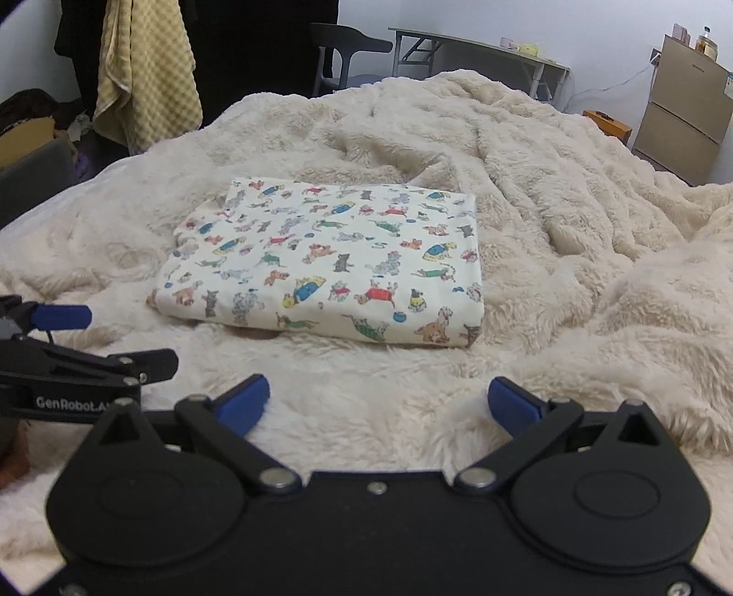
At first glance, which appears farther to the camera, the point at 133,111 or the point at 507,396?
the point at 133,111

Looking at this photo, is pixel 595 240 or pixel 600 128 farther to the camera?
pixel 600 128

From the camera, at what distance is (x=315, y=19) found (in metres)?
1.415

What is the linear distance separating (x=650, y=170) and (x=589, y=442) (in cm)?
105.6

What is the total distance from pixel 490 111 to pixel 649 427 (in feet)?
3.066

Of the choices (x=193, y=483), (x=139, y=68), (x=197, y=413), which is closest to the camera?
(x=193, y=483)

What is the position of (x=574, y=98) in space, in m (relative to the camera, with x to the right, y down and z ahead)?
(1.106, -1.141, 1.440)

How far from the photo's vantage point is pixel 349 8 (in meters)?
1.609

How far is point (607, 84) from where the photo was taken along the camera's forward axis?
125.4 cm

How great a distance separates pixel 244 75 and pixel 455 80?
1058mm

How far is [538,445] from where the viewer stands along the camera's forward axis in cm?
6.6

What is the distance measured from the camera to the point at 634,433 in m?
0.068

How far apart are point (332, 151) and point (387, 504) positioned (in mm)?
487

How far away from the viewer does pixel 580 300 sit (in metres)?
0.237

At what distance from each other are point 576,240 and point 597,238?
49 mm

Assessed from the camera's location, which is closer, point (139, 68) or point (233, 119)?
point (233, 119)

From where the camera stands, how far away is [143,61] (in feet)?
2.231

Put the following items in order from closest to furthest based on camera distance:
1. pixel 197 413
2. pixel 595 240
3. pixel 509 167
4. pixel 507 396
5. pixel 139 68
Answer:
pixel 197 413 < pixel 507 396 < pixel 595 240 < pixel 509 167 < pixel 139 68

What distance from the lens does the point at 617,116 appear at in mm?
1308

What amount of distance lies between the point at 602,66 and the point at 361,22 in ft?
5.107

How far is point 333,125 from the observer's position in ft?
1.656

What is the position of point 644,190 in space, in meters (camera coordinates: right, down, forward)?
(0.534, -0.220, 0.505)

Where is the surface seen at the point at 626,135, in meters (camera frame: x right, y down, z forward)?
(1.169, -0.779, 1.146)
